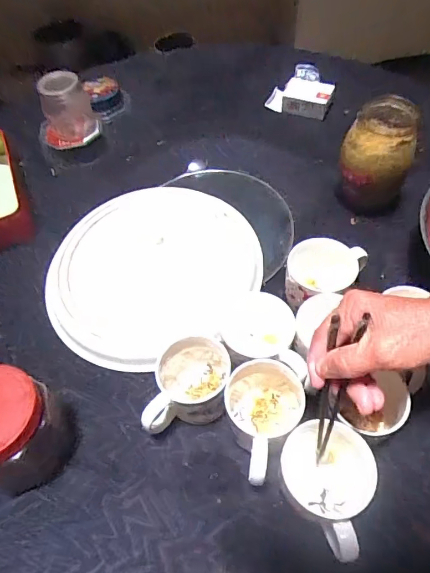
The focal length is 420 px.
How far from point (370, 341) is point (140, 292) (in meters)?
0.34

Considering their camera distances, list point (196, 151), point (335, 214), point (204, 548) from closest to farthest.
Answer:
point (204, 548) < point (335, 214) < point (196, 151)

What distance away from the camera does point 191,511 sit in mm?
438

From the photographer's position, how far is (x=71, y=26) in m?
2.19

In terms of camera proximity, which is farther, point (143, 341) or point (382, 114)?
point (382, 114)

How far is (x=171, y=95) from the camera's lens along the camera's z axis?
0.90m

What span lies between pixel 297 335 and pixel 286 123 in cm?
50.5

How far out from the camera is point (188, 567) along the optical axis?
1.339 feet

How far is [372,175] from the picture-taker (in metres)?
0.60

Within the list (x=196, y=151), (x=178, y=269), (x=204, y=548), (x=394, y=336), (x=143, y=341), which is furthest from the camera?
(x=196, y=151)

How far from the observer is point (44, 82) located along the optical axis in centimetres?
70.1

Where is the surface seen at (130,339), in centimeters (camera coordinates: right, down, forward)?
(-10.9, 6.9, 53.8)

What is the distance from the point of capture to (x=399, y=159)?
57.3 cm

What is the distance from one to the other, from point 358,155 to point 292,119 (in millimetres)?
261

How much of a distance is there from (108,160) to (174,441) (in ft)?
1.67

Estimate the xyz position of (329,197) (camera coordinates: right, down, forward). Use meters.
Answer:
(0.187, -0.146, 0.684)

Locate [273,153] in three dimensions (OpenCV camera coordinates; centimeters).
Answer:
(10.5, -24.0, 75.3)

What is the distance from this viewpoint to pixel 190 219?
0.64m

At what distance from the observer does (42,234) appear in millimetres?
678

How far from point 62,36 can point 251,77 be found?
70.87 inches

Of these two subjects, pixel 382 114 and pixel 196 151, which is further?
pixel 196 151

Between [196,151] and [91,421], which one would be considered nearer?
[91,421]

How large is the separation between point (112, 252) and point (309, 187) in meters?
0.34
